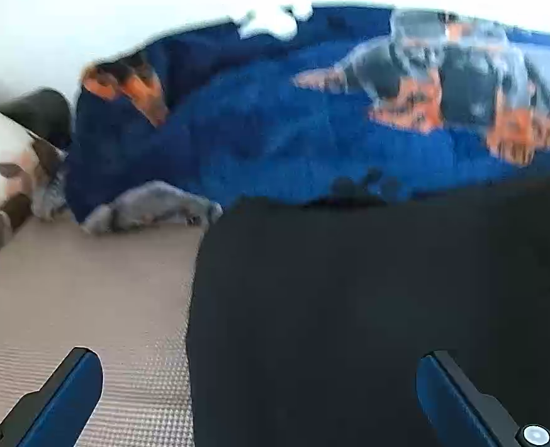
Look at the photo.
Input: What's the distance to pixel x=416, y=441 from the camera position? Answer in inches. Roughly is fine.
Output: 5 in.
Input: the depth at pixel x=382, y=399? Answer in inches. Roughly is fine.
Output: 6 in.
Input: How far is pixel x=330, y=248 to pixel x=445, y=116? Answer in inches. Roughly is fine.
Output: 6 in.
